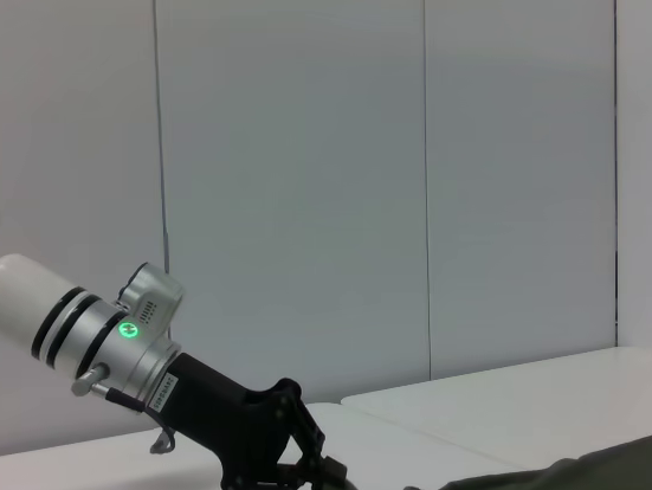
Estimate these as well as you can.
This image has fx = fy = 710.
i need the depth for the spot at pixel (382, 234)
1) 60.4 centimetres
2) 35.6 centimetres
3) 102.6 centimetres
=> 3)
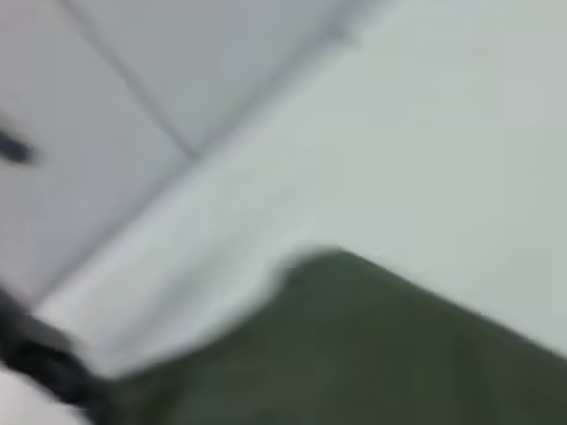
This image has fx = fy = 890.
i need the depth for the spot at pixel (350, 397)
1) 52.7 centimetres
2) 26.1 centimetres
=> 1)
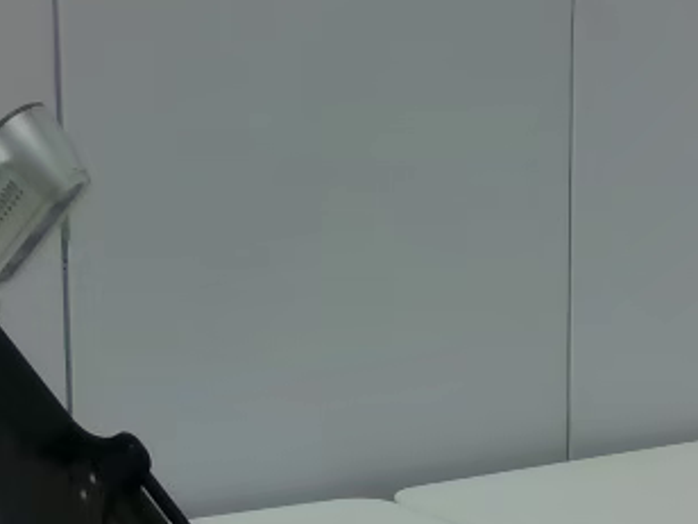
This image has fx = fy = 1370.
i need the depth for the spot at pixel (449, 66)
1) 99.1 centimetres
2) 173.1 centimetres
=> 1)
